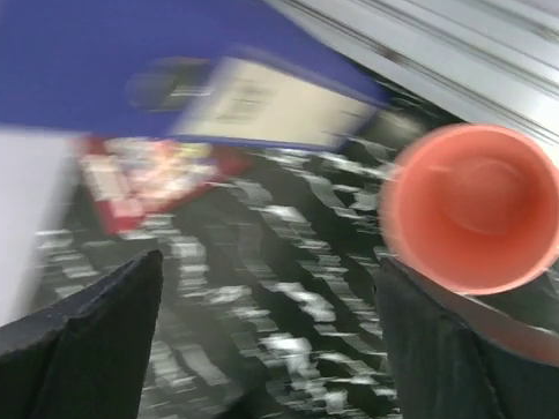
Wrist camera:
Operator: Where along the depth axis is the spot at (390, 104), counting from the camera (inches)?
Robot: about 14.9in
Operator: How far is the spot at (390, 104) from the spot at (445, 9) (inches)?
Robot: about 3.3in
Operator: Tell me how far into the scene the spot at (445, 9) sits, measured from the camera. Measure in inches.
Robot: about 14.0in
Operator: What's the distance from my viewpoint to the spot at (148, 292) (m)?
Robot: about 0.134m
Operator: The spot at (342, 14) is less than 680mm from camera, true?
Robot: yes
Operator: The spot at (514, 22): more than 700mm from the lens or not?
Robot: no
